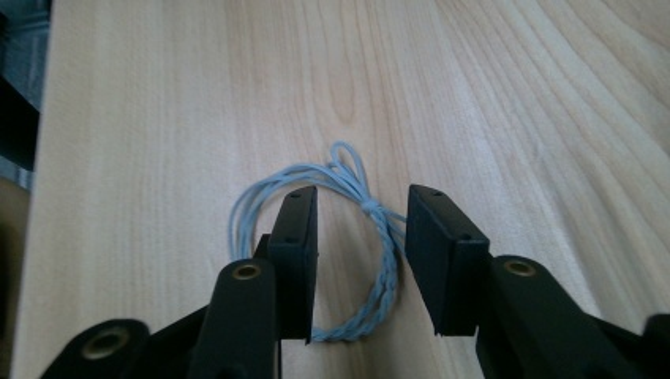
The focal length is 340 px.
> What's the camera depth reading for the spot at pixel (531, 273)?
6.4 cm
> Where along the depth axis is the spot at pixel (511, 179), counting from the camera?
11.7 cm
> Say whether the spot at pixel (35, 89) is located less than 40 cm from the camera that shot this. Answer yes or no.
No
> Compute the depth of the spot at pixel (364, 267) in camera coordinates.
11.3 cm
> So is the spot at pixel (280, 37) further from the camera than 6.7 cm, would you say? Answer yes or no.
Yes
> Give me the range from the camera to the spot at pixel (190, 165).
13.0 cm
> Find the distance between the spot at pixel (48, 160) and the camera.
13.6 cm
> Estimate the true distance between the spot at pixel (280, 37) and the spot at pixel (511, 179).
10.7 cm
